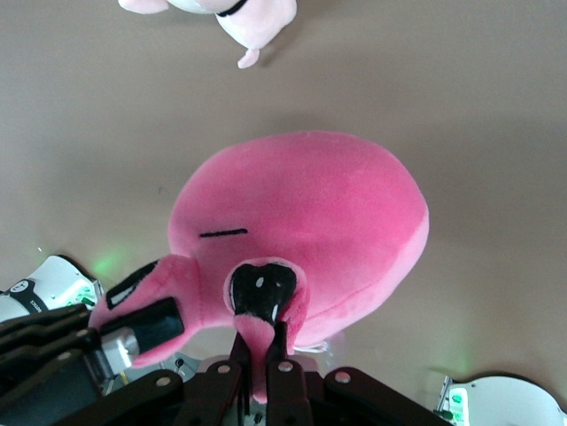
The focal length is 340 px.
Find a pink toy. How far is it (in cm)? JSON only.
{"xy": [298, 230], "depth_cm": 17.5}
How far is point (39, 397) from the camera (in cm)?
13.5
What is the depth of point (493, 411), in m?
0.55
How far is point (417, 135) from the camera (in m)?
0.45
